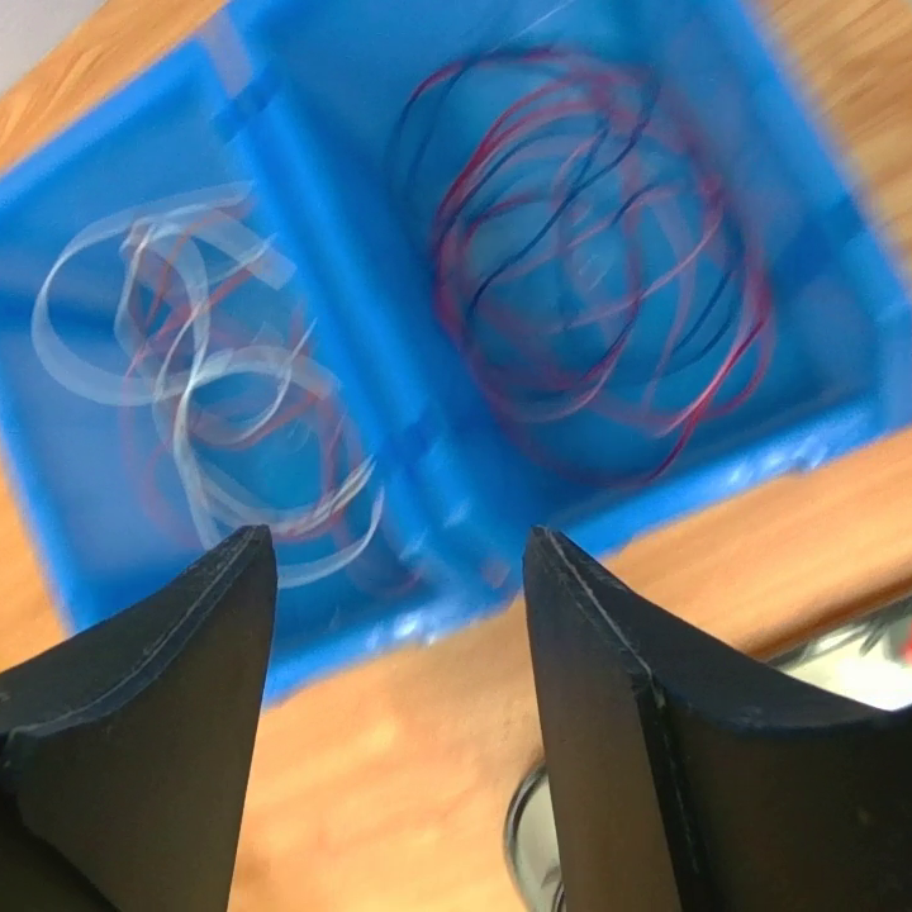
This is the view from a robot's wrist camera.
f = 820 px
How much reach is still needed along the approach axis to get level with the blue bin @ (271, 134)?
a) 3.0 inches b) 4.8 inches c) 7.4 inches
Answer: c) 7.4 inches
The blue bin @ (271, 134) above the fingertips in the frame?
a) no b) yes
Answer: b) yes
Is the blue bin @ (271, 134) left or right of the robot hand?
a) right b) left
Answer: b) left
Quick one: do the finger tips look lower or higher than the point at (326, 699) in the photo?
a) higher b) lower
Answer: a) higher
